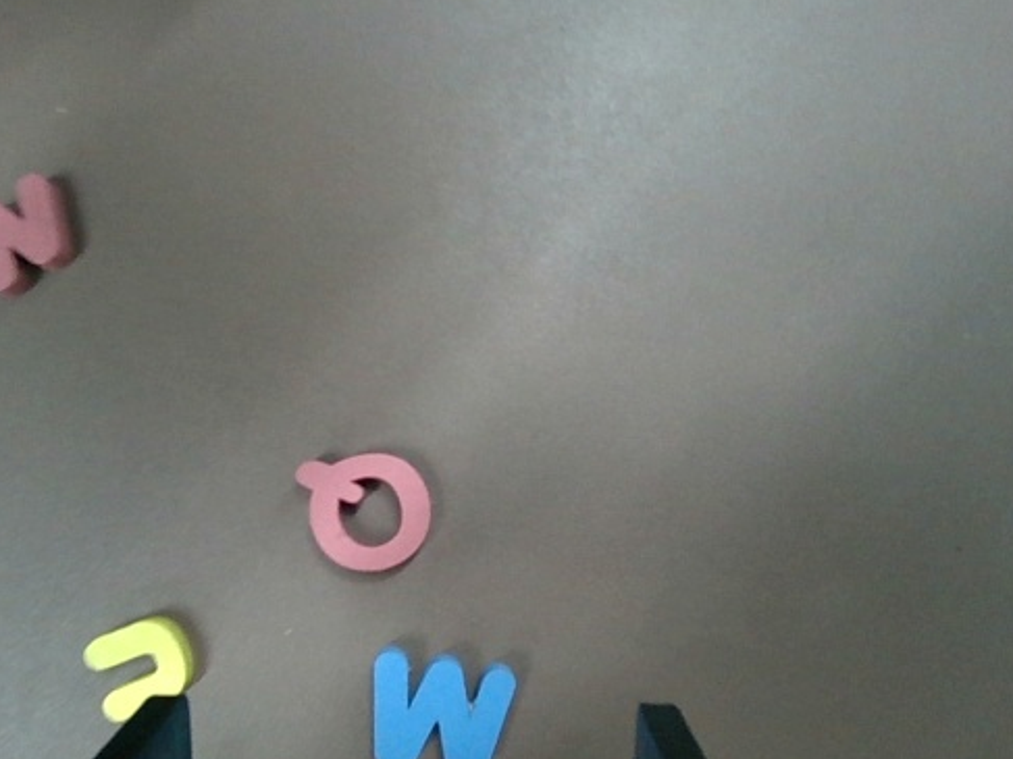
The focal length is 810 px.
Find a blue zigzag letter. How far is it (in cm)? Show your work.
Pixel: (404, 724)
Edges: (374, 708), (502, 726)
Apparent size = √((502 - 374)² + (726 - 708)²) = 129 px
True size ≈ 3.4 cm
Depth = focal length · true size / apparent size = 810 · 3.4 / 129 = 21.3 cm
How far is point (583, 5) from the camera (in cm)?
23.5
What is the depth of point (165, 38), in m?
0.229
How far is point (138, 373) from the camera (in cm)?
22.3
